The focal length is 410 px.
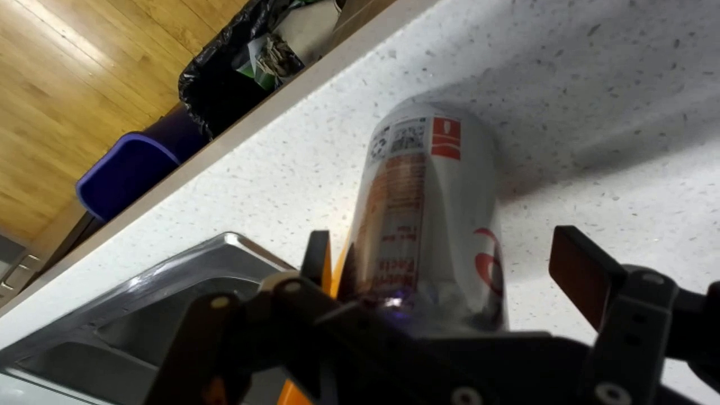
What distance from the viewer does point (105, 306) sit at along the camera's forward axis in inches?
17.02

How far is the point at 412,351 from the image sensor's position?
3.30 inches

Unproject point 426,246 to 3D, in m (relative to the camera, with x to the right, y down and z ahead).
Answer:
(0.020, 0.013, 0.128)

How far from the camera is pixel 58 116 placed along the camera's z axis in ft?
5.398

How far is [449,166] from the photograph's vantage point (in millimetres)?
152

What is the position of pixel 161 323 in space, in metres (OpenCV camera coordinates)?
(-0.303, 0.181, 0.620)

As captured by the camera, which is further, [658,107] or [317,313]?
[658,107]

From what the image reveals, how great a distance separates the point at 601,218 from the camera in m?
0.217

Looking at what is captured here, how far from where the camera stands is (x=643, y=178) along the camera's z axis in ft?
0.635

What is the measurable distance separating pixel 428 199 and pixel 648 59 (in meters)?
0.099

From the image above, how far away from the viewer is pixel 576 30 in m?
0.150

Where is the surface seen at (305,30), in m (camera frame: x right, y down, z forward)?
(-0.096, -0.286, 0.679)

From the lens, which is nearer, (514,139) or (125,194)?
(514,139)

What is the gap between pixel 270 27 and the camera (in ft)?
2.122

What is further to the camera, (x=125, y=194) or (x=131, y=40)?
(x=131, y=40)

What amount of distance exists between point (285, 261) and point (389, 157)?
0.173m

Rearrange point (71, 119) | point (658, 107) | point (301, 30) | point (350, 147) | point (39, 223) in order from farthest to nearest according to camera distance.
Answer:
1. point (39, 223)
2. point (71, 119)
3. point (301, 30)
4. point (350, 147)
5. point (658, 107)

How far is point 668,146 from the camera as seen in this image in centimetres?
17.8

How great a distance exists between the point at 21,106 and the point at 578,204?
2.079 m

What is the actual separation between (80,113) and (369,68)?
183.6 cm

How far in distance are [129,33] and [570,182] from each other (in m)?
1.477

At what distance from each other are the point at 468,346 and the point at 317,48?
684 millimetres

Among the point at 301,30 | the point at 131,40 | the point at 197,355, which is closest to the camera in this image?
the point at 197,355
